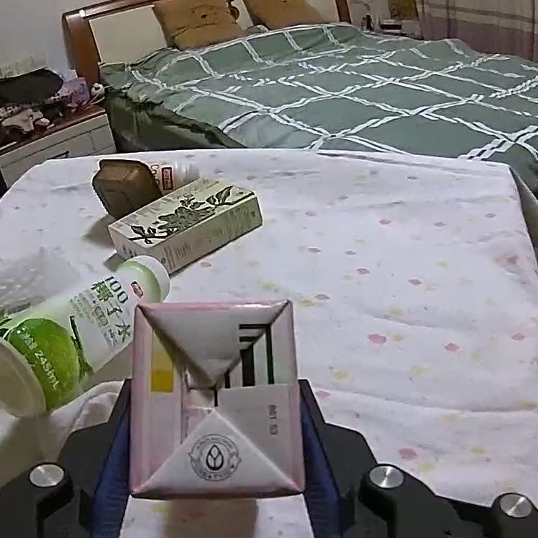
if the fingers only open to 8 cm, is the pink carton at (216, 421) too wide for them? no
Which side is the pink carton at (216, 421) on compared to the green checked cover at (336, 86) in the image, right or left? left
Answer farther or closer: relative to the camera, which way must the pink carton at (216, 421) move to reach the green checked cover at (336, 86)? farther
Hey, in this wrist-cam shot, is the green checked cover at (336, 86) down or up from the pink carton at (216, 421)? up
